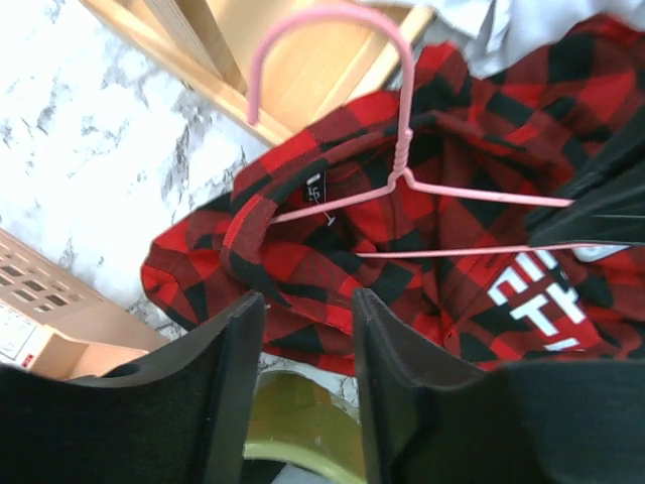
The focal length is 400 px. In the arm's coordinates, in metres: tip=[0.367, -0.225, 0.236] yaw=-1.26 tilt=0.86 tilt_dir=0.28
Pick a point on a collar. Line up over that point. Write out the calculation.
Collar: at (307, 301)
Where the gripper would land: (308, 270)
Gap right in the image ~ 0.000 m
Gap up in the image ~ -0.021 m
Image right, in the arm's axes = (cos(yaw), sin(yaw)) = (cos(-1.26), sin(-1.26)) = (0.306, -0.952)
Image up, in the arm's axes = (-sin(yaw), cos(yaw)) = (0.952, 0.306)
Move = gap right * image right + gap up * image up = 0.000 * (0.306, -0.952) + (-0.021) * (0.952, 0.306) = (-0.020, -0.006) m
Target = tip + move = (0.367, -0.225) + (-0.020, -0.006) = (0.347, -0.231) m
Length of the move = sqrt((-0.020)**2 + (-0.006)**2) = 0.021 m
Lined up already (within 0.02 m)? 0.021 >= 0.02, so no
